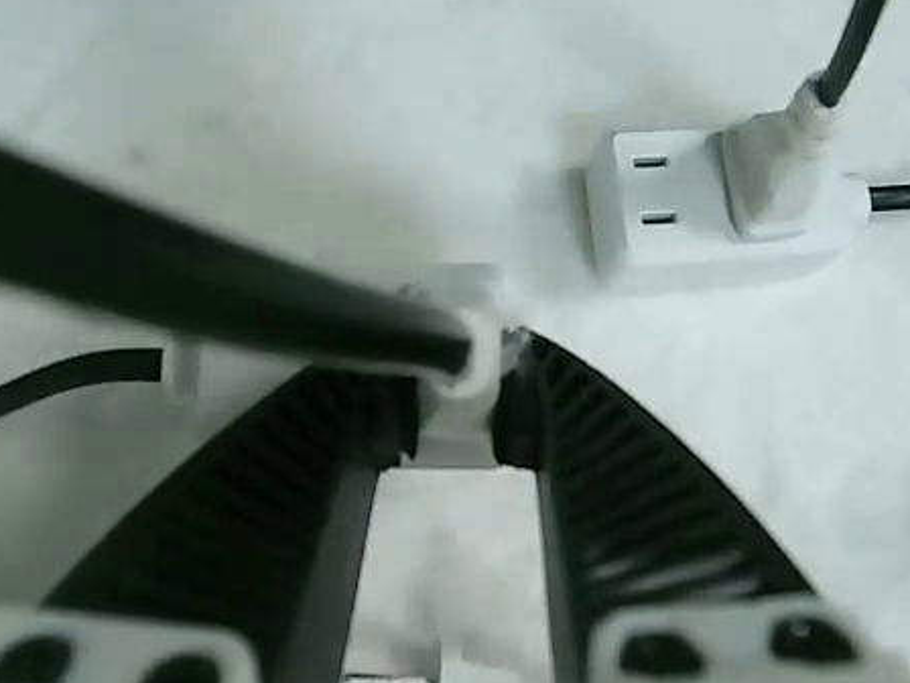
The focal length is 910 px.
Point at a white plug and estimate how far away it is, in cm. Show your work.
Location: (744, 204)
Edges: (706, 132), (747, 283)
Apparent size = √((747 - 706)² + (283 - 132)²) = 156 px
Real size ≈ 3.3 cm
Distance = focal length · real size / apparent size = 910 · 3.3 / 156 = 19.2 cm
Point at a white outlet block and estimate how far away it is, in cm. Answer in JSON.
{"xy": [663, 226], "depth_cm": 17.7}
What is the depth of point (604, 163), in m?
0.184
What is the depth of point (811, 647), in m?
0.074
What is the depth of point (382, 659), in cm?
17.1
